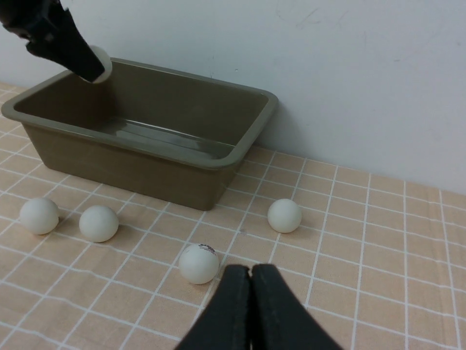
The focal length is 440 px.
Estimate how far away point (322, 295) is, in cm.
45.0
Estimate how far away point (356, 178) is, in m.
0.64
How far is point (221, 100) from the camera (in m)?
0.66
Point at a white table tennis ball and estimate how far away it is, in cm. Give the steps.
Position in the image: (283, 212)
Edges: (267, 216), (301, 216)
Size in the image = 301 − 267 = 34 px
Actual size ≈ 3.9 cm
Distance = focal length × actual size / size in the image = 440 × 3.9 / 34 = 50.5 cm
